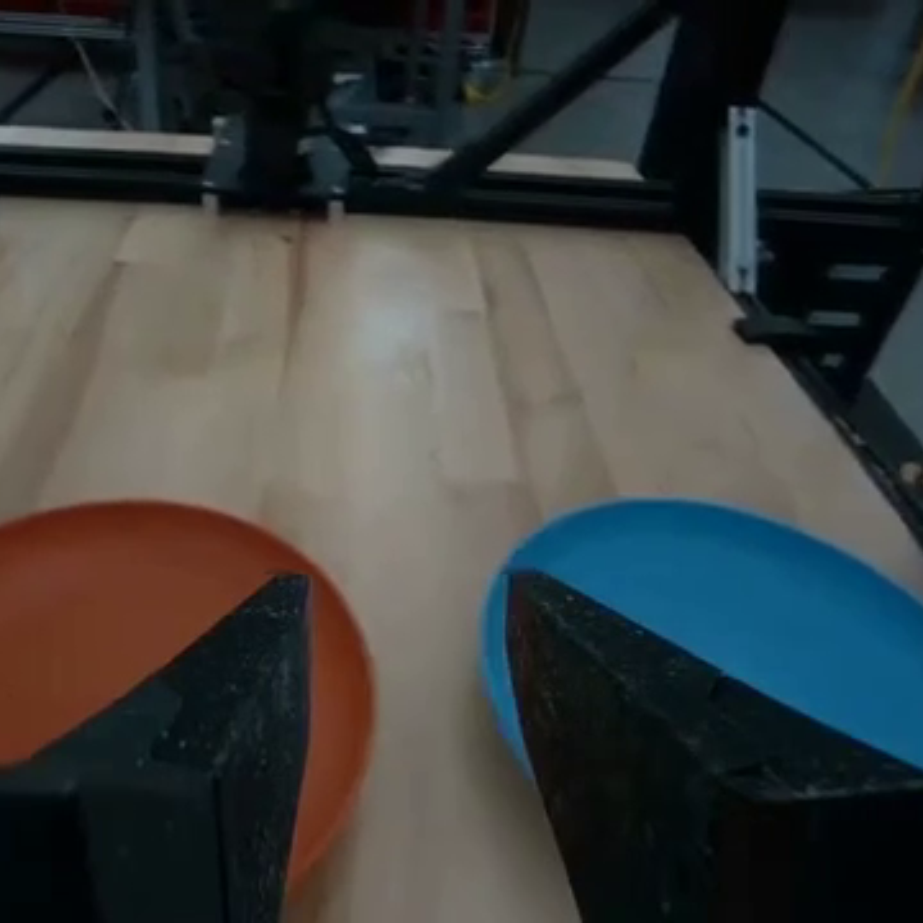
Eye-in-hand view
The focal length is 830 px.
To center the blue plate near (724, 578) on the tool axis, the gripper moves 16.1 cm right and 11.9 cm down.
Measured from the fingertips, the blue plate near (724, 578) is 31.3 cm away.
